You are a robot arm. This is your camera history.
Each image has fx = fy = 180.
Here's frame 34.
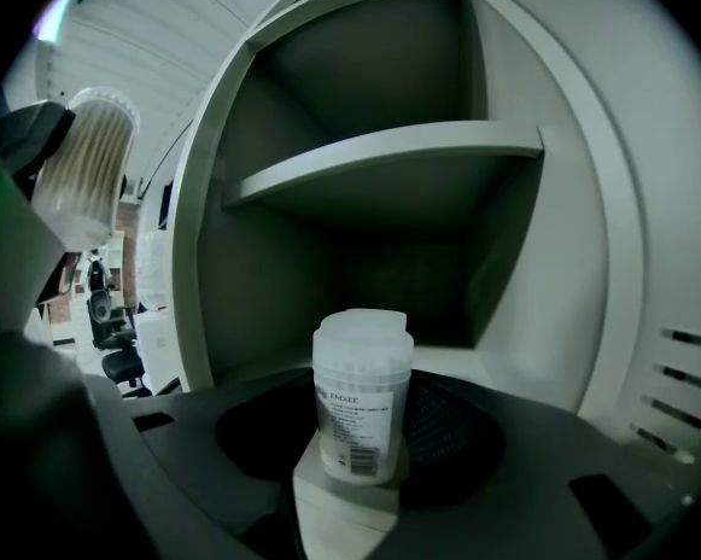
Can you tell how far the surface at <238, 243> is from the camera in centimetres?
Around 20.2 centimeters.
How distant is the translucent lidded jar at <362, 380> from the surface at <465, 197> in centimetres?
Just about 21.3 centimeters.
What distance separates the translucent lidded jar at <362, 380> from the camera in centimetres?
6.7 centimeters or so.
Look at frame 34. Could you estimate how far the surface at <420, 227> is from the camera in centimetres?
31.9 centimeters or so.
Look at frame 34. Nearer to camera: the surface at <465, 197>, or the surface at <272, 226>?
The surface at <465, 197>, by the look of it.
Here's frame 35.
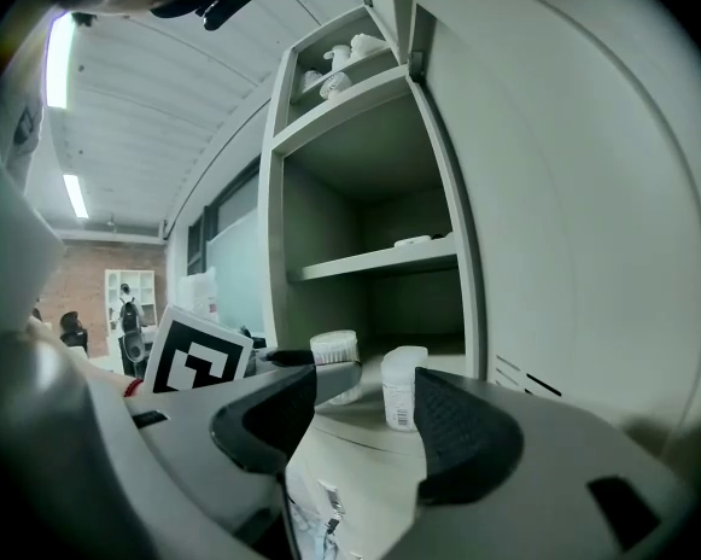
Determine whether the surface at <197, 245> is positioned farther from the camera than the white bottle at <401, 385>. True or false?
true
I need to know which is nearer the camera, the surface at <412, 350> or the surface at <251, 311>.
The surface at <412, 350> sits closer.
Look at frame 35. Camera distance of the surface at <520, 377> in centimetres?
Somewhere near 8.2 centimeters.
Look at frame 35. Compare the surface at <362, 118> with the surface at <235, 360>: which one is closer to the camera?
The surface at <235, 360> is closest.
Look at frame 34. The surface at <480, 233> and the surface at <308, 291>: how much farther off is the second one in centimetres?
Roughly 11.7 centimeters farther from the camera.
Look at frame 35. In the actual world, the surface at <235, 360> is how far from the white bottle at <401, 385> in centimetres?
The distance is about 15.1 centimeters.
